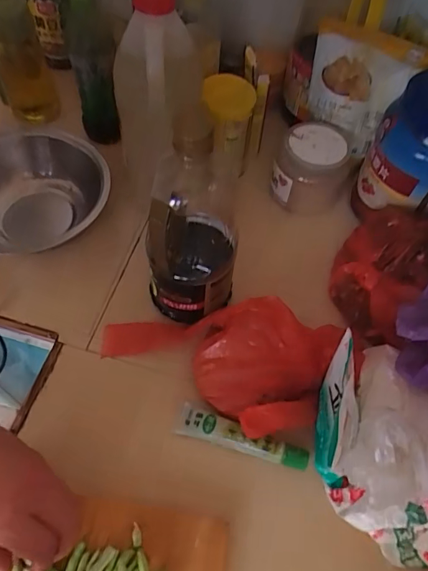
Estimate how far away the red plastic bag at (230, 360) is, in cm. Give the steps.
Edge pixels: (105, 327), (312, 425)
Physical size ≈ 25.3 cm
Size in the image = √((312 − 105)² + (425 − 327)²) = 229 px
Focal length ≈ 430 px
Depth = focal length × physical size ÷ size in the image = 430 × 25.3 ÷ 229 = 47.5 cm
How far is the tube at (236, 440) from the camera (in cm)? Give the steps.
Edge pixels: (179, 417), (309, 456)
Physical size ≈ 14.3 cm
Size in the image = √((309 − 179)² + (456 − 417)²) = 136 px
Depth = focal length × physical size ÷ size in the image = 430 × 14.3 ÷ 136 = 45.2 cm
